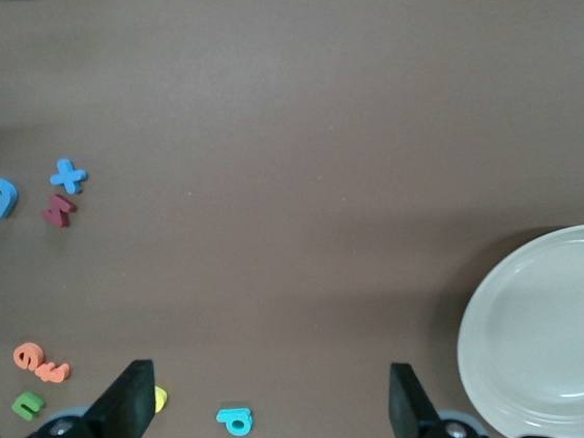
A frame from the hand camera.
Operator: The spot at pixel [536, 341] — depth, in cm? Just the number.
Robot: 32.5
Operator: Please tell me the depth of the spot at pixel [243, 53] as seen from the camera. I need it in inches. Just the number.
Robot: 12.6
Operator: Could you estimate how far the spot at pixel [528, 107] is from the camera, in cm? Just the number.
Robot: 29.9
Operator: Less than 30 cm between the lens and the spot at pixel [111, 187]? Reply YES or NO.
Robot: NO
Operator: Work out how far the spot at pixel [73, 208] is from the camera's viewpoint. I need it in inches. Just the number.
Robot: 14.2
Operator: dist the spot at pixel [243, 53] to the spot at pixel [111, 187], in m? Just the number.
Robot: 0.163
